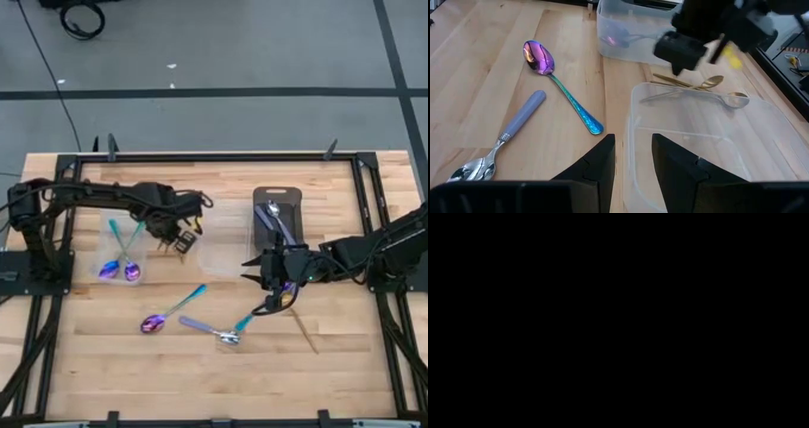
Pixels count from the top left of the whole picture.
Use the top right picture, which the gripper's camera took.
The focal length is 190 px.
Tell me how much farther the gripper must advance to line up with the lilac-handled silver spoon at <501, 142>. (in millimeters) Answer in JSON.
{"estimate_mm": 103}
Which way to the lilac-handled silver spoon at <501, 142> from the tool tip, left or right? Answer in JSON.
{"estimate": "left"}
